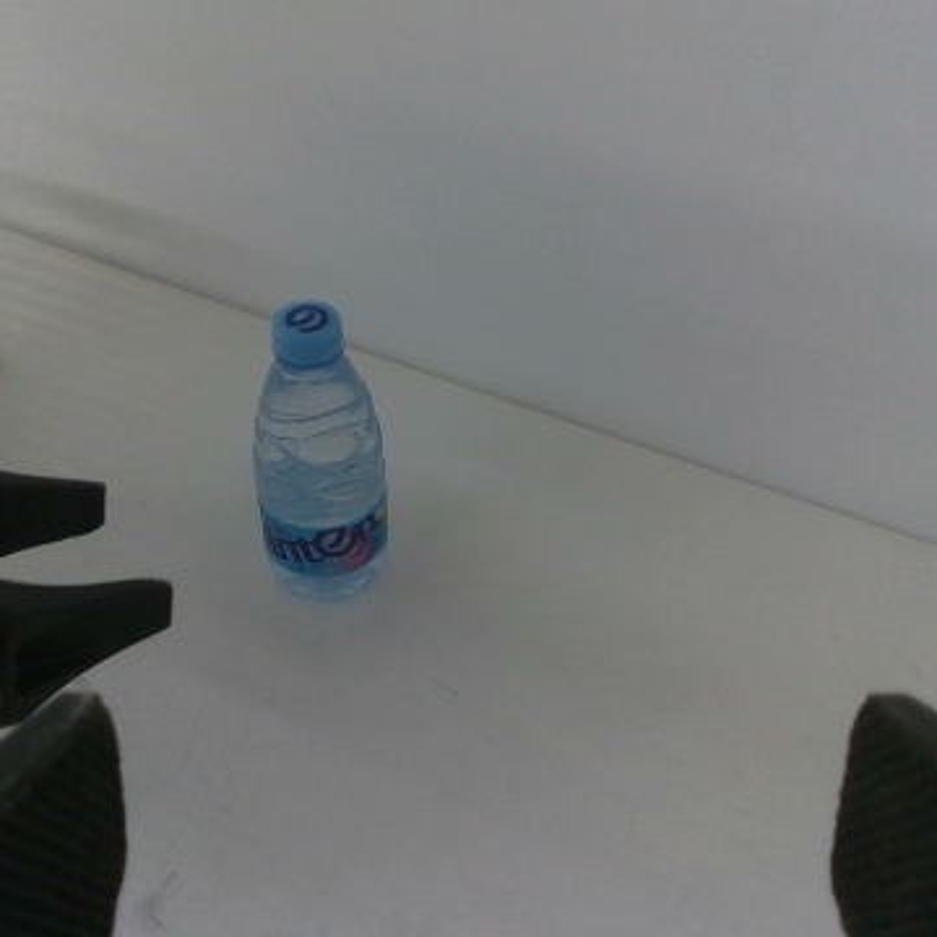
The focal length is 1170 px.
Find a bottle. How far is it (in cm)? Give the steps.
Location: (321, 477)
Edges: (252, 454), (380, 445)
Size in the image = sqrt((380 - 252)^2 + (454 - 445)^2) = 128 px
Physical size ≈ 6.1 cm
Depth = focal length * physical size / size in the image = 1170 * 6.1 / 128 = 55.8 cm
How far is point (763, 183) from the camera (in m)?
0.573
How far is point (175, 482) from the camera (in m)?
0.685
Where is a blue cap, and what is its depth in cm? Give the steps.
Location: (308, 342)
Edges: (274, 334), (342, 334)
Size in the image = 342 - 274 = 68 px
Physical size ≈ 3.0 cm
Depth = focal length * physical size / size in the image = 1170 * 3.0 / 68 = 51.6 cm
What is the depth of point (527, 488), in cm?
68.9
